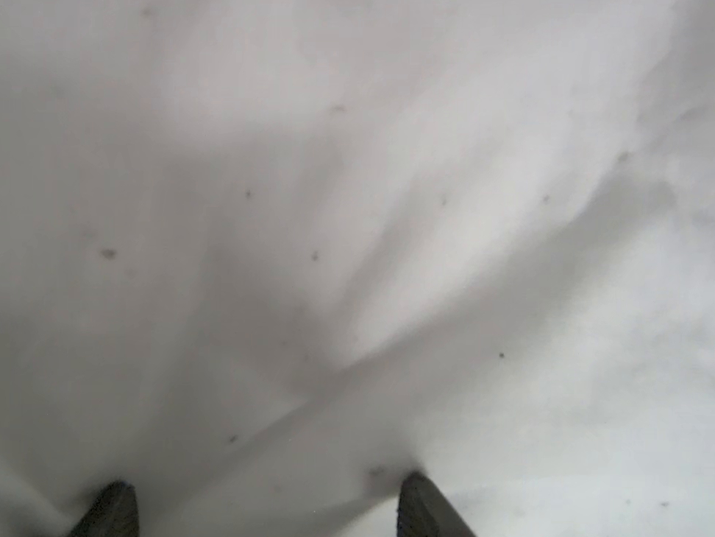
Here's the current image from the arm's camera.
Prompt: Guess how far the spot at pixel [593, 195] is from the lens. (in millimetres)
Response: 108 mm

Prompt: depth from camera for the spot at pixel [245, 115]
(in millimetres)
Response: 84 mm

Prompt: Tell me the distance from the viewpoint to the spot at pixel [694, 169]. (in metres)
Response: 0.114 m

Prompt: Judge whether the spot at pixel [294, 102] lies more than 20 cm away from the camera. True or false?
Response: False

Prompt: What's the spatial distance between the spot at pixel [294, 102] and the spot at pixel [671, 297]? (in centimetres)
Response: 9.0 cm

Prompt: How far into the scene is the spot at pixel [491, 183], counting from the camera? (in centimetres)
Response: 10.1 cm

